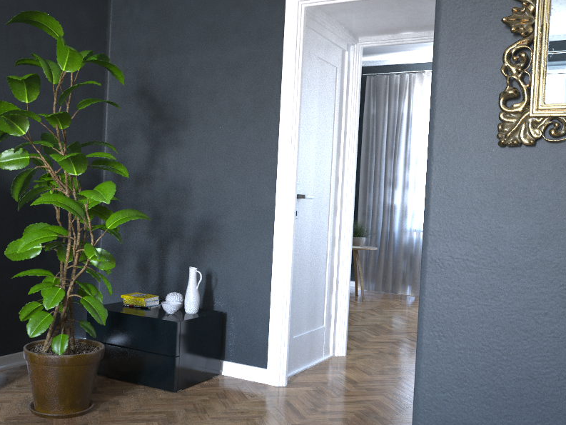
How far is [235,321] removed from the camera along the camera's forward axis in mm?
3802

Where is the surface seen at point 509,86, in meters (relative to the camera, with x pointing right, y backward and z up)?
(0.70, -2.00, 0.39)

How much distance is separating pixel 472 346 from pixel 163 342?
184 cm

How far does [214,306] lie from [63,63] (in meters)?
1.70

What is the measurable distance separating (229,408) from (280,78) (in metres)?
1.85

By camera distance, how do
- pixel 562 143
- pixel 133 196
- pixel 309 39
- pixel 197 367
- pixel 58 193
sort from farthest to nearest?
1. pixel 133 196
2. pixel 309 39
3. pixel 197 367
4. pixel 58 193
5. pixel 562 143

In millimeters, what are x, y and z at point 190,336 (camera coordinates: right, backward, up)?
(-510, -3475, -684)

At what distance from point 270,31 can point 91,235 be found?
1657mm

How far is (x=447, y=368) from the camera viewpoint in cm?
211

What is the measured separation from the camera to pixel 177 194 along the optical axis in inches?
158

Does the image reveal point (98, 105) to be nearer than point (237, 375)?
No

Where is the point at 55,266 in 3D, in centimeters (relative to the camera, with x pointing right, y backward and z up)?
(-144, -395, -34)

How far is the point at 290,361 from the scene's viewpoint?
3868 millimetres

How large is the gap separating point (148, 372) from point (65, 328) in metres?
0.64

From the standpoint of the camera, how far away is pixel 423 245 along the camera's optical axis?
2153 mm

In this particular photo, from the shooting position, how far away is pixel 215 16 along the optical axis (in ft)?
12.8

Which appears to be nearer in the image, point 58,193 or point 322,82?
point 58,193

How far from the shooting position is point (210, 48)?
12.8 feet

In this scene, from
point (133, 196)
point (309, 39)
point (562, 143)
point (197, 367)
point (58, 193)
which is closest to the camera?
point (562, 143)

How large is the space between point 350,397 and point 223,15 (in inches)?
93.4

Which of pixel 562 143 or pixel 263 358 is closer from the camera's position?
pixel 562 143

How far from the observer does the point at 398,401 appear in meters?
3.48

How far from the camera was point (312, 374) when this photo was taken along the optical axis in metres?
3.93
